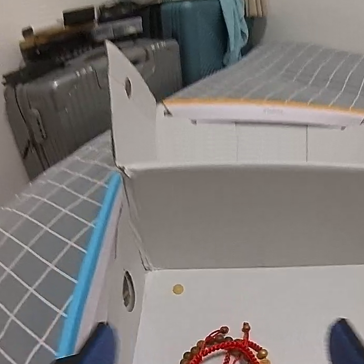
Estimate how far from the lens the surface at (x=211, y=342) is.
[A] 0.128 m
[B] 0.239 m
Answer: B
Could you figure out which of the white cardboard box near (x=291, y=210) and the surface at (x=84, y=164) is farther away?
[A] the white cardboard box near (x=291, y=210)
[B] the surface at (x=84, y=164)
Answer: B
what depth is the surface at (x=143, y=231) at
[A] 0.289 m
[B] 0.623 m
Answer: A
From where the camera is, is the surface at (x=275, y=22) the more distant one compared to the surface at (x=61, y=82)?
[A] Yes
[B] No
Answer: A
